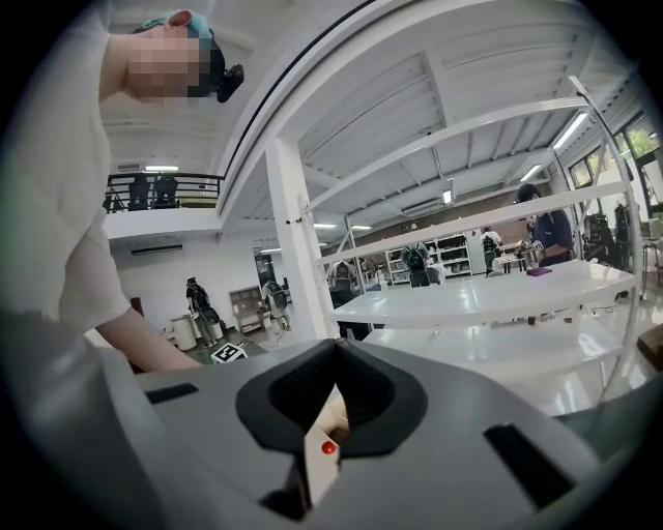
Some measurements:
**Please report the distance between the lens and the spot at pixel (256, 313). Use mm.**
4114 millimeters

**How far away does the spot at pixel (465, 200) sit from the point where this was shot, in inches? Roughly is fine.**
152 inches

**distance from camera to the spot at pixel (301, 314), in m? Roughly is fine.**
1.21 meters

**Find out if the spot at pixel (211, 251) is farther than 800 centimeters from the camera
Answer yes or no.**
no

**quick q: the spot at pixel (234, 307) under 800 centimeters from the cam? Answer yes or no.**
yes

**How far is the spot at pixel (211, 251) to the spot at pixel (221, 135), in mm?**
3111 millimeters

